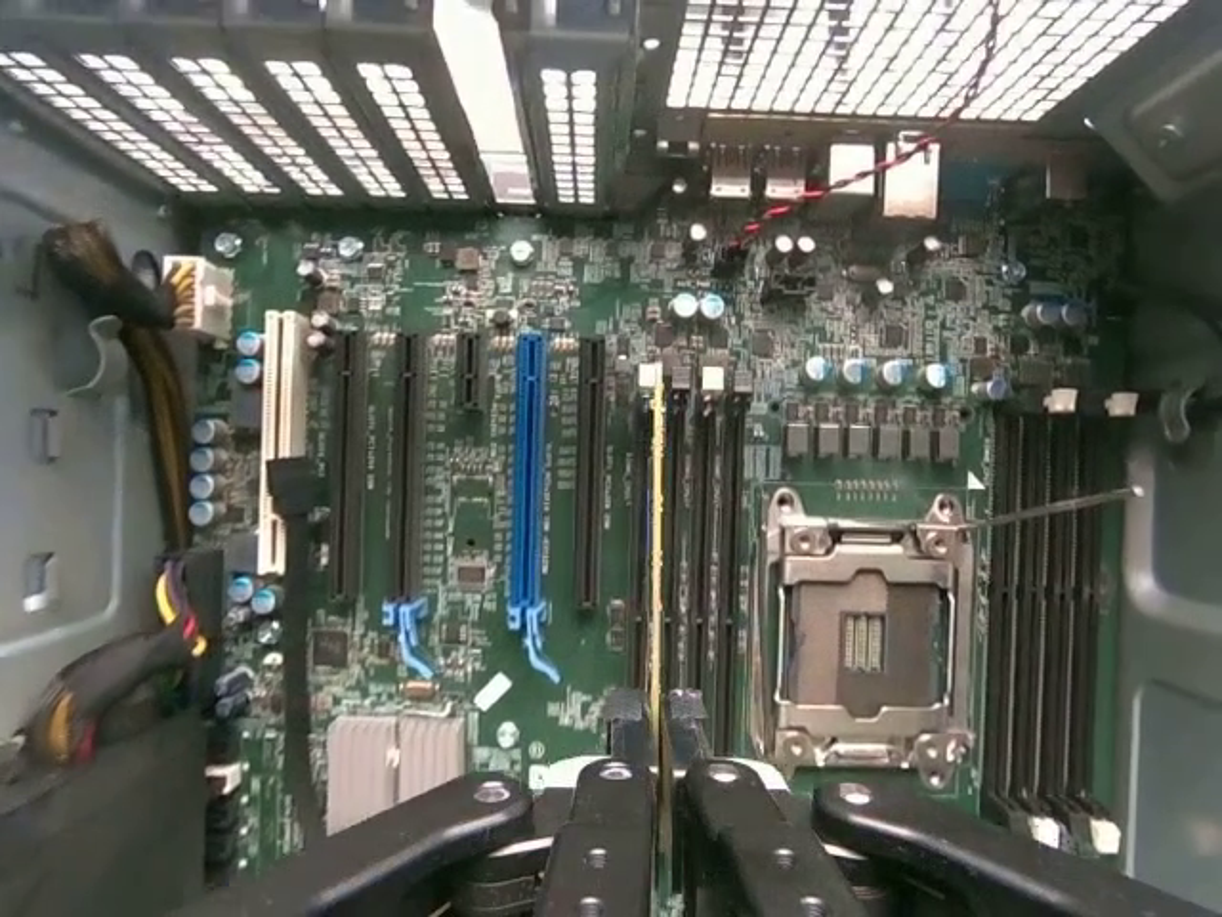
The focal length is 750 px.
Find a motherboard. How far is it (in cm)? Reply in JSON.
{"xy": [680, 533], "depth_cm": 25.8}
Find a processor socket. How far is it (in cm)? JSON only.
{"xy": [867, 597], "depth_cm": 25.8}
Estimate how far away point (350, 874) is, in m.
0.082
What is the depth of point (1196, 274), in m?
0.234
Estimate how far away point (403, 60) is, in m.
0.162
